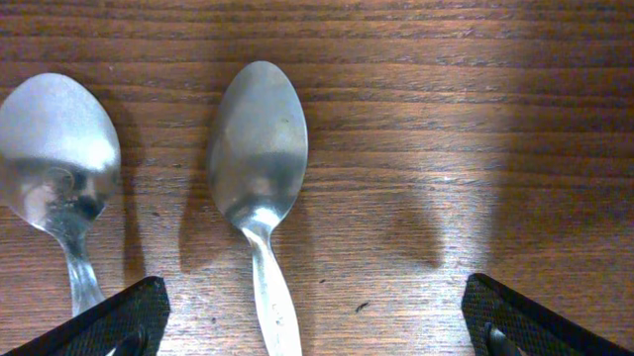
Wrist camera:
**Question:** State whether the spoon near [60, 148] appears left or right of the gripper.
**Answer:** left

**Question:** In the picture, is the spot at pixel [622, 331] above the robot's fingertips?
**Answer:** no

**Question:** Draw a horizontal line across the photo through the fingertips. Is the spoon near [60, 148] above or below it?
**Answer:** above

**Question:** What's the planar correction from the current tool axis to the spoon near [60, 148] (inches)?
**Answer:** left: 2.6in, up: 1.7in

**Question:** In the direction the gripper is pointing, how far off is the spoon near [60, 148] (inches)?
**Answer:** 0.2in

